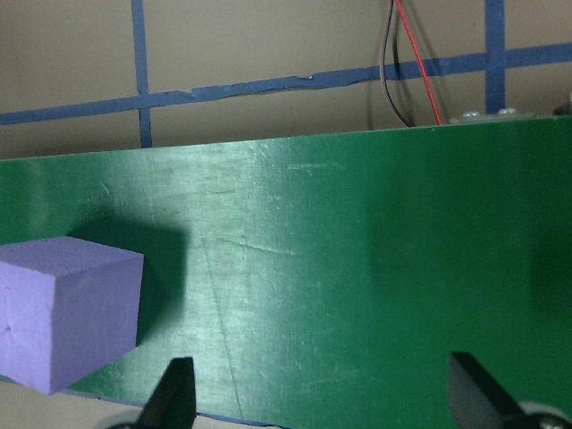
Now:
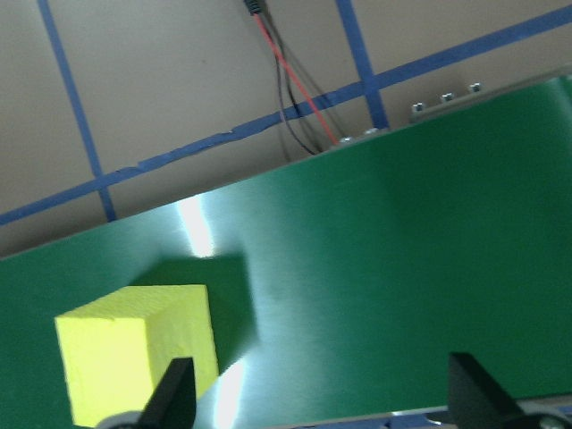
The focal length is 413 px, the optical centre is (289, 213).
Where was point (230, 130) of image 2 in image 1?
[309, 76]
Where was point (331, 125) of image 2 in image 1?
[434, 97]
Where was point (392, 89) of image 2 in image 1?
[521, 72]
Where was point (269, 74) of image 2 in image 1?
[375, 20]
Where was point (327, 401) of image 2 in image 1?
[360, 416]
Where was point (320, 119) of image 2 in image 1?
[422, 87]
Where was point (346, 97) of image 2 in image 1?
[461, 69]
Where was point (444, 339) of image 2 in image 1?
[528, 383]
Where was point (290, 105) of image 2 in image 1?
[390, 62]
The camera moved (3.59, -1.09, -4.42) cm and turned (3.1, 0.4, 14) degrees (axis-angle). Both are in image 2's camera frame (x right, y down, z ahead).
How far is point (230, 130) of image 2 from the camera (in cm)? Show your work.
In image 1: (309, 76)
Lens distortion: small
Corrected for the turn = (309, 76) rotated by (-3.1, -0.4, -14) degrees = (275, 100)
Shift in x = 275 - 230 = 45 px
Pixels from centre = 275 - 289 = -14 px
Depth = (focal length × move right - pixels from centre × move ahead) / shift = (413 × 3.59 - (-14) × (-4.42)) / 45 = (1482.67 - 61.88) / 45 = 1420.79 / 45 = 31.6 cm
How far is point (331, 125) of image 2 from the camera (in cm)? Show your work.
In image 1: (434, 97)
Lens distortion: small
Corrected for the turn = (434, 97) rotated by (-3.1, -0.4, -14) degrees = (399, 90)
Shift in x = 399 - 331 = 68 px
Pixels from centre = 399 - 289 = 110 px
Depth = (focal length × move right - pixels from centre × move ahead) / shift = (413 × 3.59 - 110 × (-4.42)) / 68 = (1482.67 - (-486.2)) / 68 = 1968.87 / 68 = 29.0 cm
